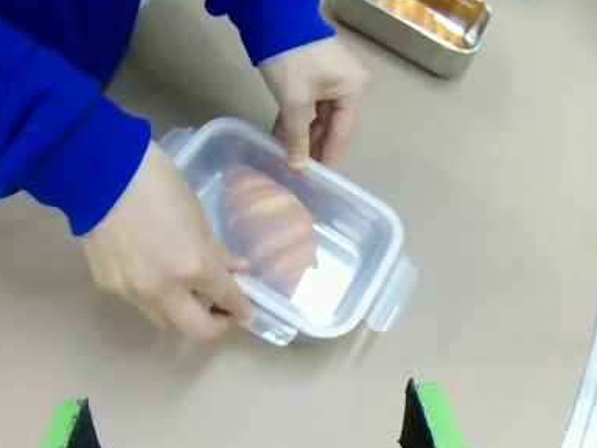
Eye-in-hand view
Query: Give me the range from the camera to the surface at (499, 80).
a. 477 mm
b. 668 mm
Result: b
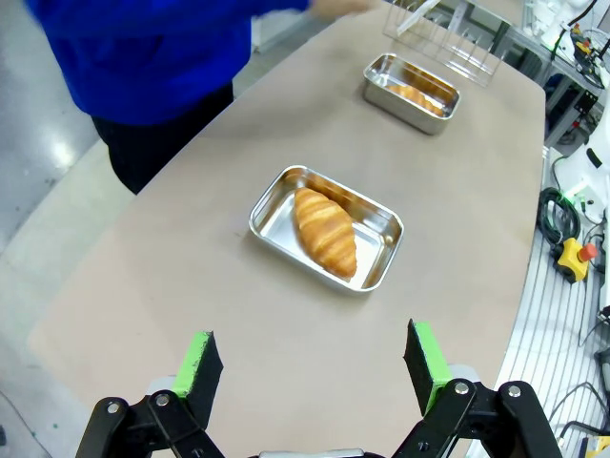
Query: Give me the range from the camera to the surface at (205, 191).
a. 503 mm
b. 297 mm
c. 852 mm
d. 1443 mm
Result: a
